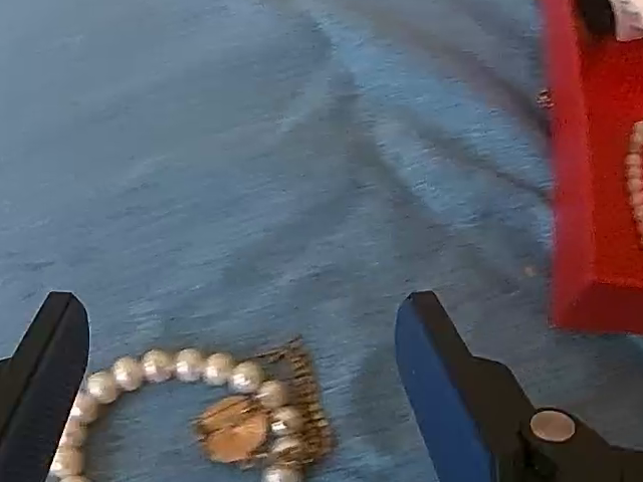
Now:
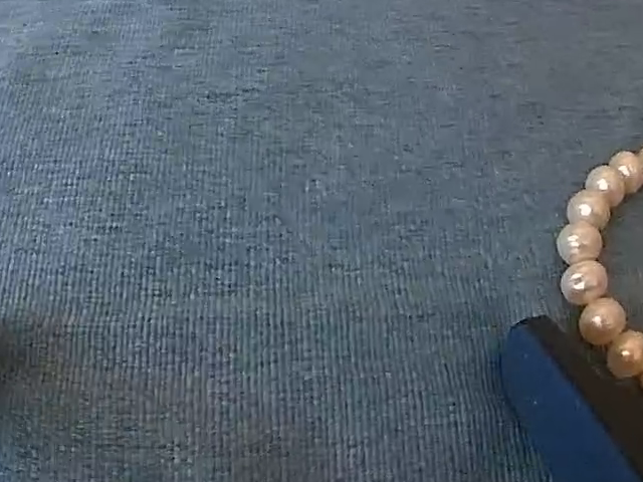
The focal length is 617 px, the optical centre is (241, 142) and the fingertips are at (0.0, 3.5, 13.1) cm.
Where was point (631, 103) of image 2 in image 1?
[160, 307]
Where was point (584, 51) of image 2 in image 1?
[129, 264]
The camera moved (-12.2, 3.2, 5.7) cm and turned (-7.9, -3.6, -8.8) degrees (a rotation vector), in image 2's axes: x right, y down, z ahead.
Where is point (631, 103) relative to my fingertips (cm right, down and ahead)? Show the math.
In image 1: (160, 307)
Lens distortion: too large to triangulate
Estimated depth ≈ 13.9 cm
Right of the camera ≈ 10.3 cm
Down from the camera ≈ -1.0 cm
Offset = (right, down, depth) - fingertips = (10.3, -1.0, 13.9) - (0.0, 3.5, 13.1) = (10.3, -4.5, 0.8) cm
If I closed now, would that point be between the fingertips? no
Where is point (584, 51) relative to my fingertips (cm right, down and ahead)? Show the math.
In image 1: (129, 264)
Lens distortion: too large to triangulate
Estimated depth ≈ 14.9 cm
Right of the camera ≈ 9.4 cm
Down from the camera ≈ -2.5 cm
Offset = (right, down, depth) - fingertips = (9.4, -2.5, 14.9) - (0.0, 3.5, 13.1) = (9.4, -6.0, 1.8) cm
If I closed now, would that point be between the fingertips? no
